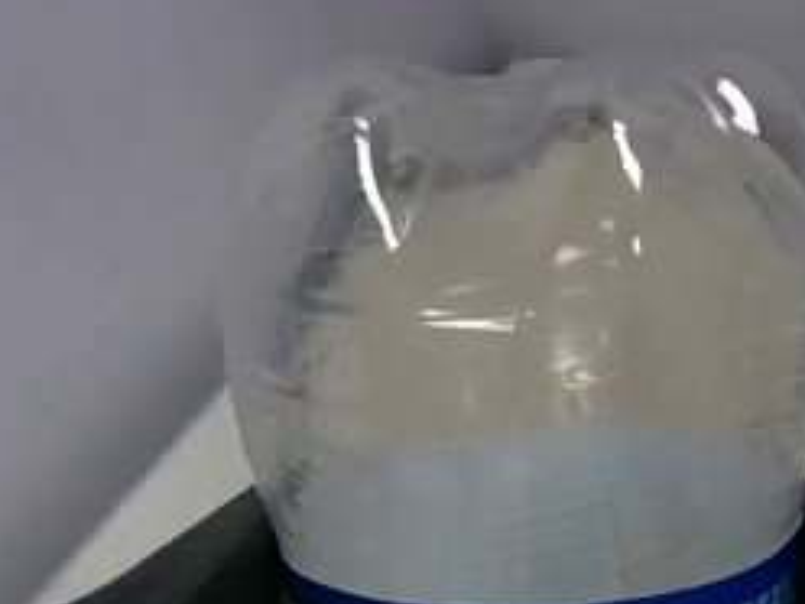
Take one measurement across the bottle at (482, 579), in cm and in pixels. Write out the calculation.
Physical size ≈ 4.6 cm
Opposite edges: (290, 579), (790, 579)
Apparent size = 790 - 290 = 500 px
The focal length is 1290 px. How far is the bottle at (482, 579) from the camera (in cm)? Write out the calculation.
Depth = focal length × physical size / apparent size = 1290 × 4.6 / 500 = 11.9 cm
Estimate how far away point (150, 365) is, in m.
0.72
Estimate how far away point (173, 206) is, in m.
0.70
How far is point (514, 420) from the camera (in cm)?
11.5
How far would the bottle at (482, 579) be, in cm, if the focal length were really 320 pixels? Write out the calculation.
Depth = focal length × physical size / apparent size = 320 × 4.6 / 500 = 2.9 cm
